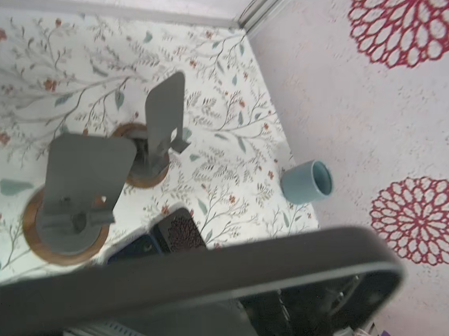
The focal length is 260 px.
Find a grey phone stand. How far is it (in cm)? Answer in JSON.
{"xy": [69, 210], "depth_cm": 25.8}
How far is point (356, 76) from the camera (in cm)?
52.7
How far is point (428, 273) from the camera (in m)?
0.533
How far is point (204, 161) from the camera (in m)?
0.457
